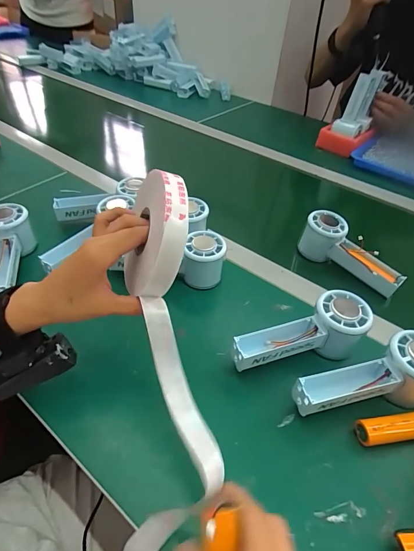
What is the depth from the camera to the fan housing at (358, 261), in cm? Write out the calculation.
Opposite edges: (304, 227), (406, 278)
Real size across the view ≈ 16.4 cm
Size in pixels = √((406 - 304)² + (278 - 227)²) = 114 px
Focal length ≈ 330 px
Distance = focal length · real size / size in pixels = 330 · 16.4 / 114 = 47.5 cm
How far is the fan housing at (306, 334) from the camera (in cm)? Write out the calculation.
Opposite edges: (237, 371), (369, 306)
Real size across the view ≈ 15.9 cm
Size in pixels = √((369 - 237)² + (371 - 306)²) = 147 px
Distance = focal length · real size / size in pixels = 330 · 15.9 / 147 = 35.7 cm
